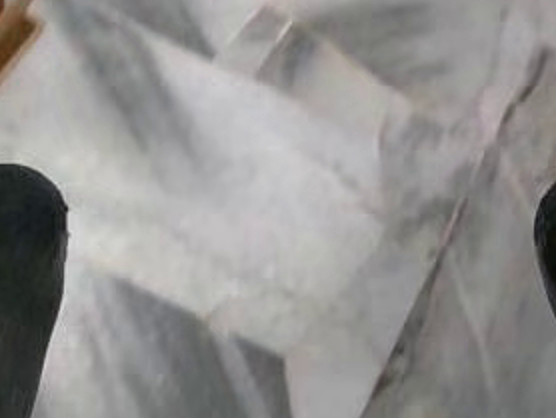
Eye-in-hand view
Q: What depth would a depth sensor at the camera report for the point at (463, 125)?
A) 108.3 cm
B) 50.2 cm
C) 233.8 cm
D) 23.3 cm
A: A) 108.3 cm
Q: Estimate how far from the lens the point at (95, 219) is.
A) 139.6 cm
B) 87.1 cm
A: B) 87.1 cm
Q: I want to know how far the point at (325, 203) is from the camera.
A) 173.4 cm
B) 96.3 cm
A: B) 96.3 cm
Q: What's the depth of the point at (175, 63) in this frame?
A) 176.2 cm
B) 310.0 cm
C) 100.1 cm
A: C) 100.1 cm
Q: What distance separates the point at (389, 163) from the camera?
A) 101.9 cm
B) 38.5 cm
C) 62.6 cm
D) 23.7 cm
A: A) 101.9 cm
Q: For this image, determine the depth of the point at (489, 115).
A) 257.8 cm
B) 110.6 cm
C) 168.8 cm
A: B) 110.6 cm
